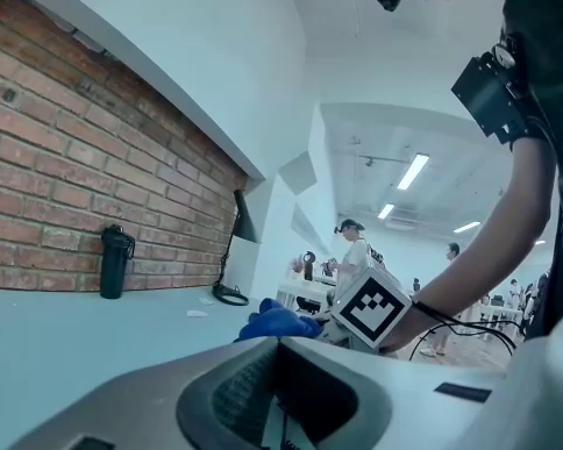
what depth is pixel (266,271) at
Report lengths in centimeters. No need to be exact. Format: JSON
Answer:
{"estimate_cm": 106}
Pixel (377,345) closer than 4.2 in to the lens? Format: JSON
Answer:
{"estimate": false}
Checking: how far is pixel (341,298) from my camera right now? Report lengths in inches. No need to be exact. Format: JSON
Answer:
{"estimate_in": 7}
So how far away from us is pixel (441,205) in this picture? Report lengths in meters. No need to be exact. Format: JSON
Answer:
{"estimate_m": 3.96}
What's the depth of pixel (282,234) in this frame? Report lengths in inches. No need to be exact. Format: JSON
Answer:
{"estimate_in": 48}
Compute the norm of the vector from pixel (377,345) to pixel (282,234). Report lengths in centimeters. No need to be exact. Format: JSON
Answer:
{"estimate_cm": 107}
